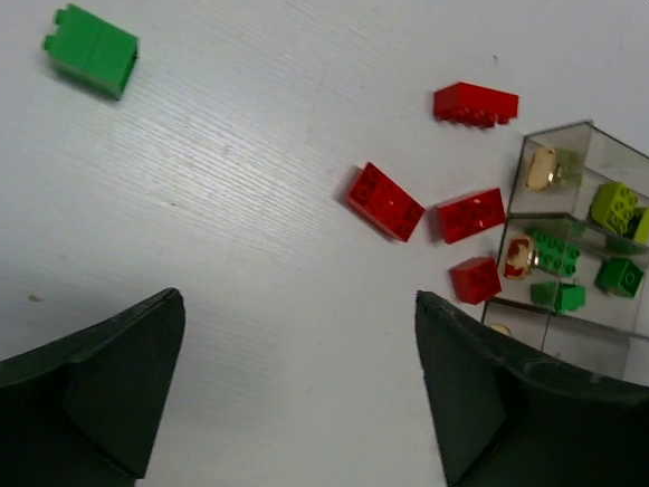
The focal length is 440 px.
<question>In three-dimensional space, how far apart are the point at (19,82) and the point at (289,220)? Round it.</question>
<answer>Roughly 19 cm.</answer>
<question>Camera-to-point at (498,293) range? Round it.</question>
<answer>Roughly 38 cm.</answer>
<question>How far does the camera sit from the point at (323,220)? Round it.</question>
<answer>Roughly 34 cm.</answer>
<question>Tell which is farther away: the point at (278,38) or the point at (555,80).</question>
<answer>The point at (555,80).</answer>
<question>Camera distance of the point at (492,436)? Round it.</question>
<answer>Roughly 8 cm.</answer>
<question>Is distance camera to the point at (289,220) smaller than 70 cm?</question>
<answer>Yes.</answer>
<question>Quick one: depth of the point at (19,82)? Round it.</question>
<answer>Roughly 25 cm.</answer>
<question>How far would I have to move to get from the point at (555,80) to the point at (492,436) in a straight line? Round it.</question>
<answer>Roughly 44 cm.</answer>
